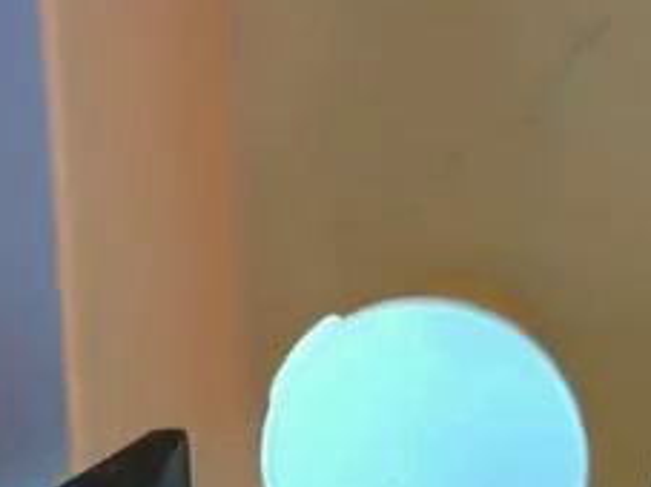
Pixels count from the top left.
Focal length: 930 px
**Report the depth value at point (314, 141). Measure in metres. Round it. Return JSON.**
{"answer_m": 0.19}

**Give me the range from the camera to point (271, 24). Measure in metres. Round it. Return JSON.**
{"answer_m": 0.19}

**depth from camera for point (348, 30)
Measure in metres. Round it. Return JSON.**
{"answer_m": 0.19}

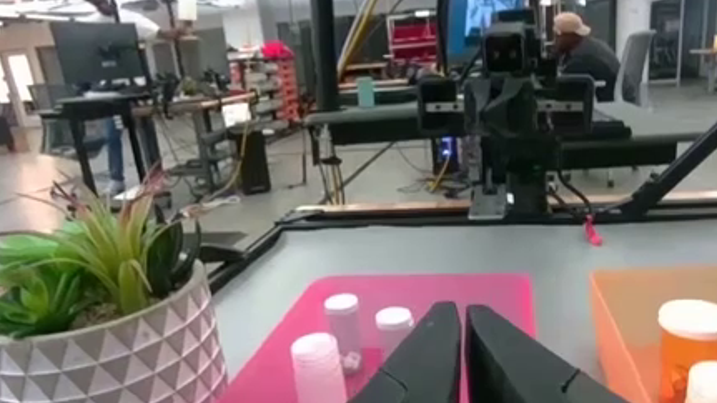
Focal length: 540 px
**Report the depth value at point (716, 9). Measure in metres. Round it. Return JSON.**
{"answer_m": 3.55}

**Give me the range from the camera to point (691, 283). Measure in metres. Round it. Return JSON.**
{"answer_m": 0.40}

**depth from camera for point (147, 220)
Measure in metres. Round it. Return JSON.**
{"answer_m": 0.34}

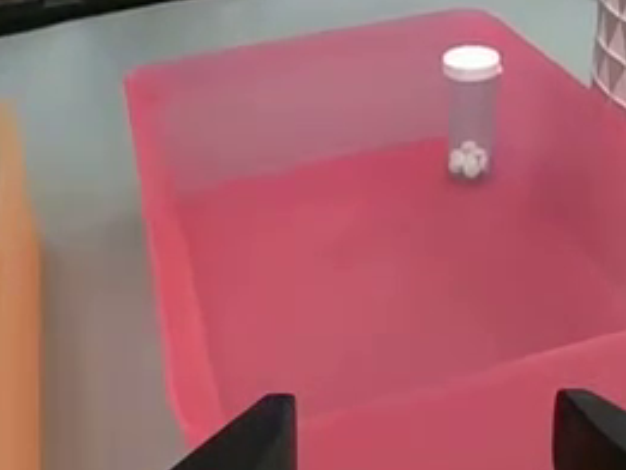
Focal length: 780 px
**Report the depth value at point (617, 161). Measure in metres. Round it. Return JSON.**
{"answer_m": 0.30}

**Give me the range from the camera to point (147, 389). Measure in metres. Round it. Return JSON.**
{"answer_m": 0.30}

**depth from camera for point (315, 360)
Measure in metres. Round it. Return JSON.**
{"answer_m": 0.30}

